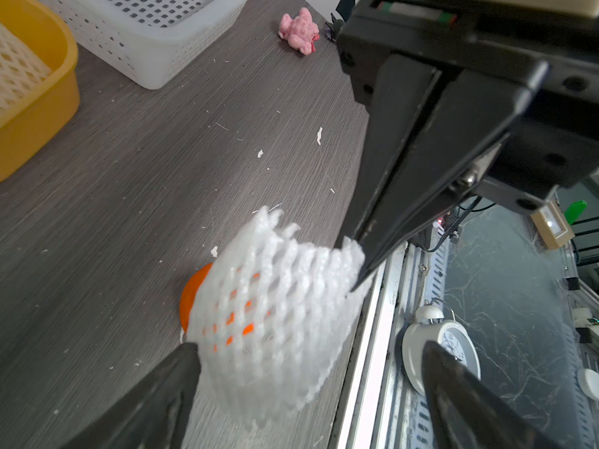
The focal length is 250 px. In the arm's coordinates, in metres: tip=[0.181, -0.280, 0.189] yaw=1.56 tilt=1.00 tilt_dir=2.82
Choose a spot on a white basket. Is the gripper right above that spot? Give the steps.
White basket: pixel (146, 36)
Where the gripper would land: (304, 358)
Gap right in the picture ≈ -0.106 m
Gap up in the picture ≈ 0.209 m
Picture right, in the arm's axes = (cos(yaw), sin(yaw)) = (cos(1.56), sin(1.56)) = (0.011, 1.000)
Picture up, in the arm's axes = (-sin(yaw), cos(yaw)) = (-1.000, 0.011)
Move = gap right × picture right + gap up × picture up = -0.106 × (0.011, 1.000) + 0.209 × (-1.000, 0.011) = (-0.210, -0.104) m
Target = tip + move = (0.181, -0.280) + (-0.210, -0.104) = (-0.029, -0.384) m
Distance to move = √((-0.210)² + (-0.104)²) = 0.234 m
Lined up (within 0.02 m)? 0.234 ≥ 0.02, so no
